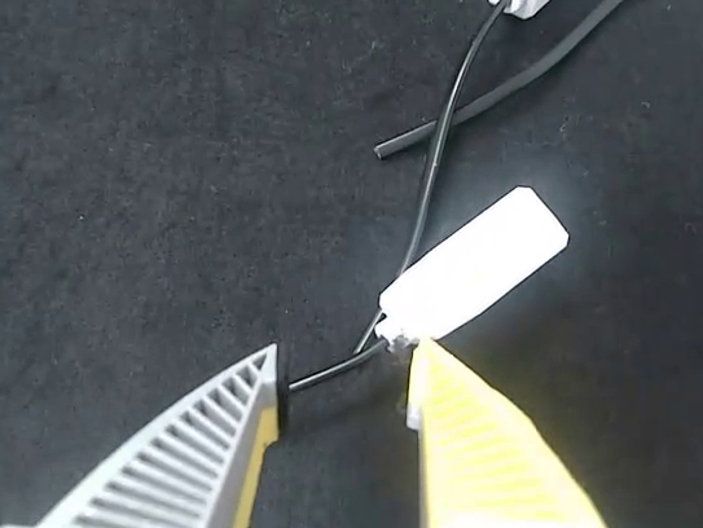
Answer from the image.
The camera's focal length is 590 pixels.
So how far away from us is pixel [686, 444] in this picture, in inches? 6.7
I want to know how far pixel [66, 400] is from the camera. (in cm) 17.2
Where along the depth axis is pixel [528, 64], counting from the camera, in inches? 8.3
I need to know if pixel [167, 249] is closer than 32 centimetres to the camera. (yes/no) yes
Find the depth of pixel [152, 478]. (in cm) 8.7
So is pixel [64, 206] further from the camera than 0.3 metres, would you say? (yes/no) no
